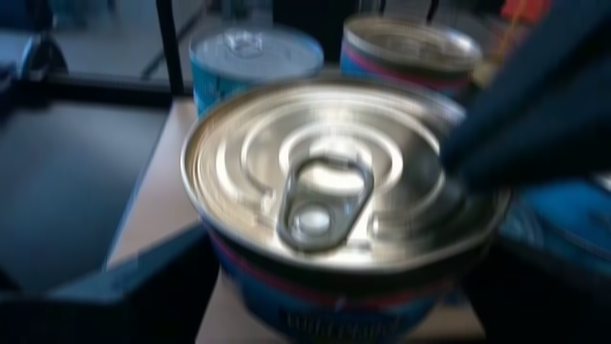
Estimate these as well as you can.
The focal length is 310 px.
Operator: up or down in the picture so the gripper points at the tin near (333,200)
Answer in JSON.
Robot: {"answer": "up"}
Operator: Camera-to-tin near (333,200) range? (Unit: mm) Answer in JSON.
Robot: {"answer_mm": 75}
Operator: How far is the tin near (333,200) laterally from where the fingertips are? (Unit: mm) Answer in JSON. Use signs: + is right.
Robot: {"right_mm": -4}
